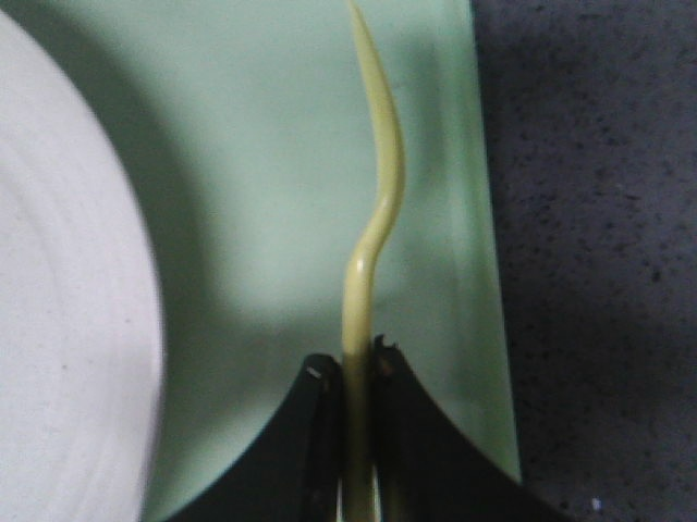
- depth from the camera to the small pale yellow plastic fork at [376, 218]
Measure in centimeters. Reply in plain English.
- From the viewpoint of this photo, the small pale yellow plastic fork at [376, 218] is 12.8cm away.
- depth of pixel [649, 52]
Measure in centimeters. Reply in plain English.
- From the viewpoint of this photo, pixel [649, 52] is 16.1cm away.
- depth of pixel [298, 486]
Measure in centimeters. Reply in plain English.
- From the viewpoint of this photo, pixel [298, 486] is 6.8cm away.
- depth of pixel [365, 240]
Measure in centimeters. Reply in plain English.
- From the viewpoint of this photo, pixel [365, 240] is 12.7cm away.
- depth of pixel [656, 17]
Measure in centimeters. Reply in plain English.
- From the viewpoint of this photo, pixel [656, 17] is 16.1cm away.
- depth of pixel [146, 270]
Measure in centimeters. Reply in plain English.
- From the viewpoint of this photo, pixel [146, 270] is 13.3cm away.
